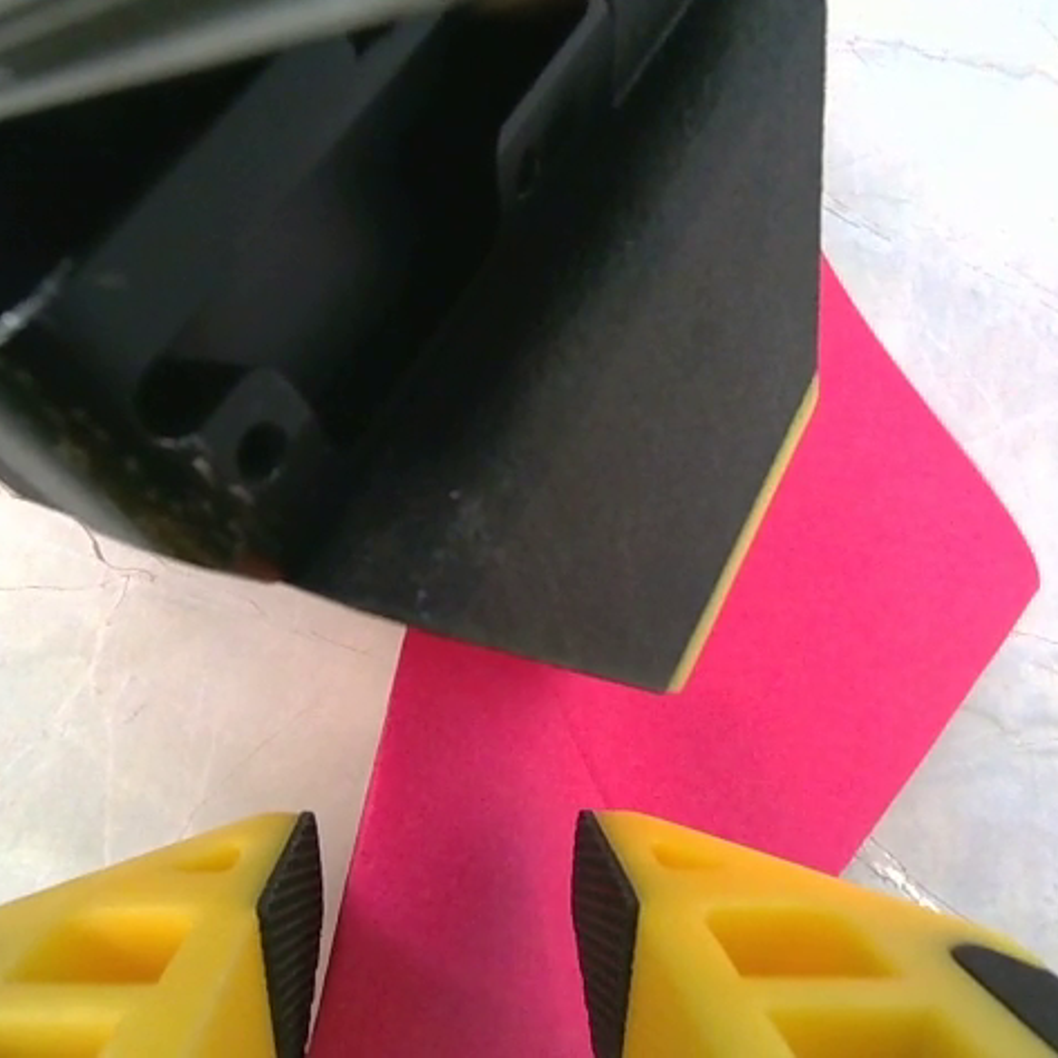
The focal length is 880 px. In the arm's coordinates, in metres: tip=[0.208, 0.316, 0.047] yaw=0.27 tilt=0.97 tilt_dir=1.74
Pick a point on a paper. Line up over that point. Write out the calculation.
Paper: pixel (884, 582)
Where the gripper would land: (414, 892)
Offset right in the image ≈ 0.084 m
Offset up in the image ≈ 0.052 m
Image right, in the arm's axes = (cos(yaw), sin(yaw)) = (cos(0.27), sin(0.27)) = (0.964, 0.267)
Image up, in the arm's axes = (-sin(yaw), cos(yaw)) = (-0.267, 0.964)
Move = offset right * image right + offset up * image up = 0.084 * (0.964, 0.267) + 0.052 * (-0.267, 0.964) = (0.067, 0.073) m
Target = tip + move = (0.208, 0.316) + (0.067, 0.073) = (0.275, 0.389) m
Length of the move = sqrt(0.067^2 + 0.073^2) = 0.099 m
Lined up before moving (within 0.02 m)? 0.099 >= 0.02, so no
